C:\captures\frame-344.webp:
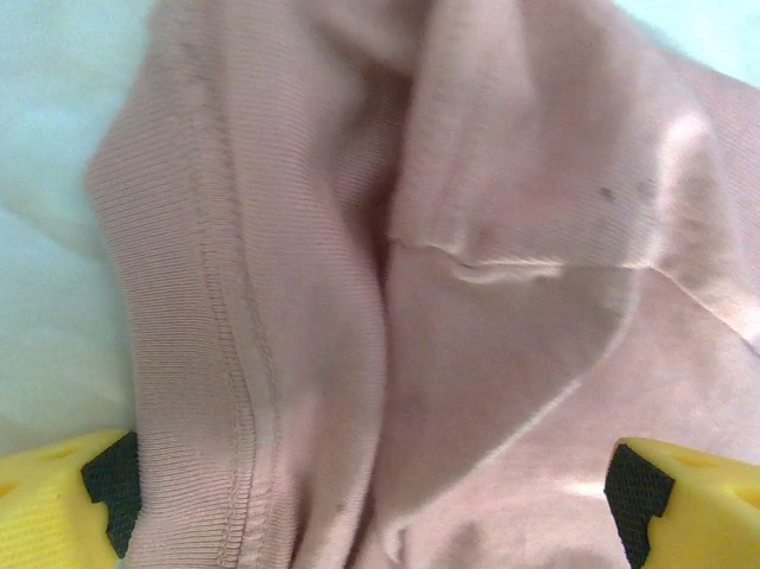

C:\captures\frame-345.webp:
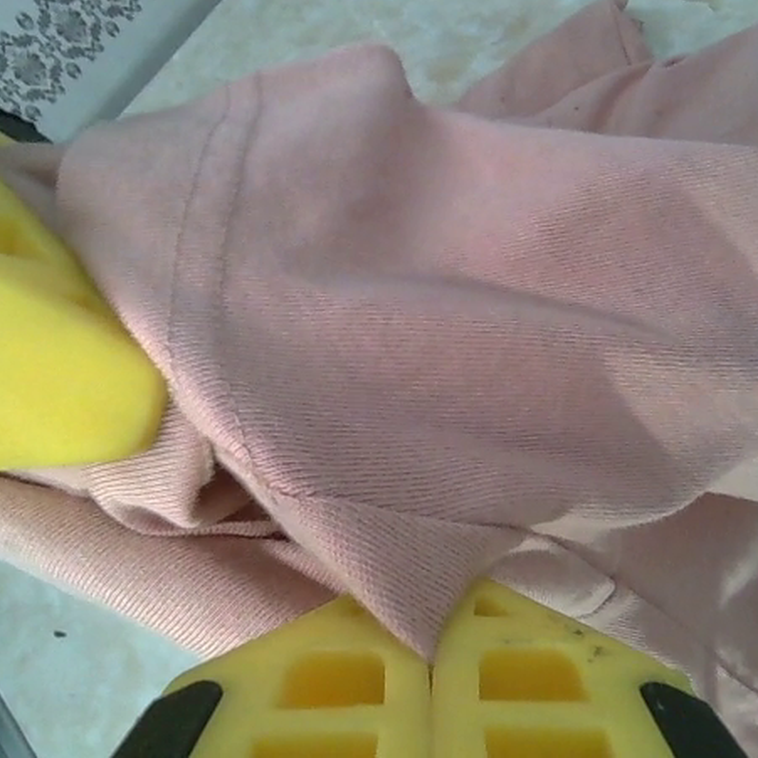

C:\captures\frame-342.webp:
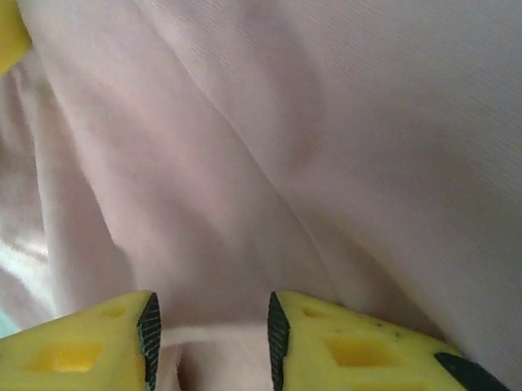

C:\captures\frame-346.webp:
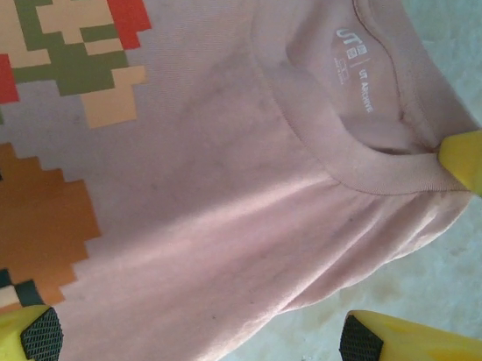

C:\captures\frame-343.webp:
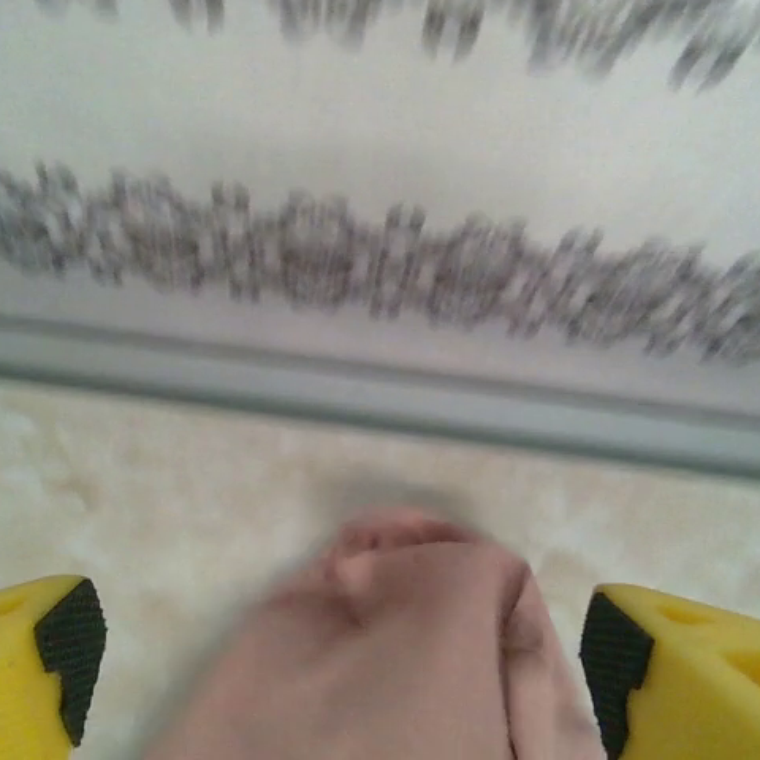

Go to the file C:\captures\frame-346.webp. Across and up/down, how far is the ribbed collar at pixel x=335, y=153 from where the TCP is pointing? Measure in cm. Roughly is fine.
right 8; up 1
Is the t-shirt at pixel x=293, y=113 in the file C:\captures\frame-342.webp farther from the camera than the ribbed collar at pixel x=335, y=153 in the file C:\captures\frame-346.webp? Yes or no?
no
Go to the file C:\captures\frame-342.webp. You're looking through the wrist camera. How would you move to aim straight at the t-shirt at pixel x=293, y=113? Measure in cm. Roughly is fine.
right 2; up 5
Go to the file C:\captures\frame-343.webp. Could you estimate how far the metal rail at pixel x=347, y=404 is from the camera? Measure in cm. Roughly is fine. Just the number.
29
